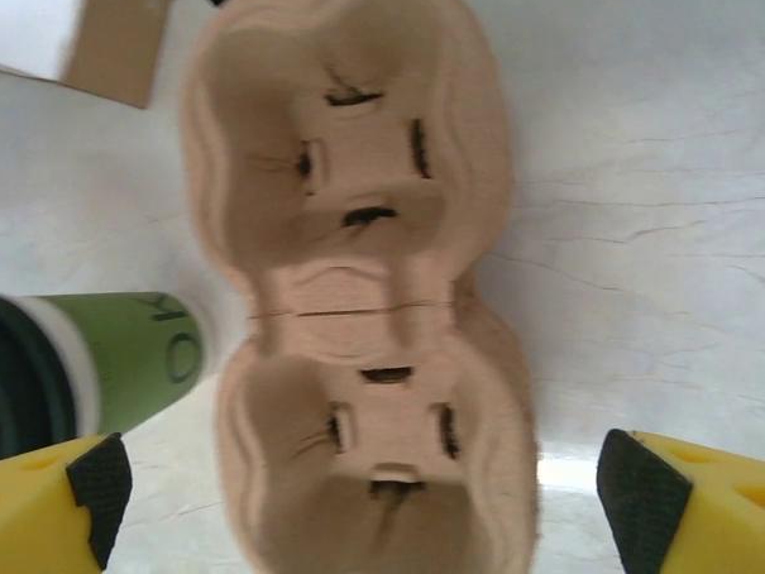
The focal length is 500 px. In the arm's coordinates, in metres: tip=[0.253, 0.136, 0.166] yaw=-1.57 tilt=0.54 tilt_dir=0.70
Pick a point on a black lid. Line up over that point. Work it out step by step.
Black lid: at (13, 390)
Spot straight below the gripper: (440, 371)
Offset right in the image ≈ -0.151 m
Offset up in the image ≈ -0.012 m
Image right, in the arm's axes = (cos(yaw), sin(yaw)) = (cos(-1.57), sin(-1.57)) = (0.001, -1.000)
Image up, in the arm's axes = (-sin(yaw), cos(yaw)) = (1.000, 0.001)
Move = offset right × image right + offset up × image up = -0.151 × (0.001, -1.000) + (-0.012) × (1.000, 0.001) = (-0.012, 0.151) m
Goal = tip + move = (0.253, 0.136) + (-0.012, 0.151) = (0.241, 0.287) m
Length of the move = √((-0.012)² + 0.151²) = 0.151 m
Already lined up (within 0.02 m)? 0.151 ≥ 0.02, so no
